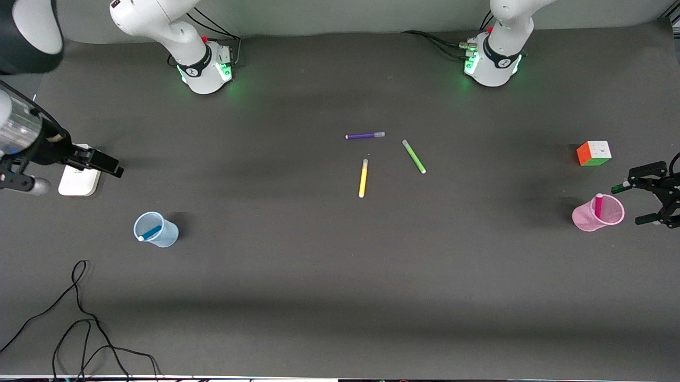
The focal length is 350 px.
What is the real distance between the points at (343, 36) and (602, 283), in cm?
116.9
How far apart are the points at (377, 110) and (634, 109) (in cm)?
86.1
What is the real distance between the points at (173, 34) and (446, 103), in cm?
89.6
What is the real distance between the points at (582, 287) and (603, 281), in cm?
6.3
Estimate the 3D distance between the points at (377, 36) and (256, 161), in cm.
66.6
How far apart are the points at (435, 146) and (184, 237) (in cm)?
85.6
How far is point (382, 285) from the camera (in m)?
1.01
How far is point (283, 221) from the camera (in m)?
1.09
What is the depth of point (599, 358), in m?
0.91
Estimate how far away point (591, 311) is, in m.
0.95
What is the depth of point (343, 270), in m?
1.03
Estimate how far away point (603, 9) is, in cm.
124.1
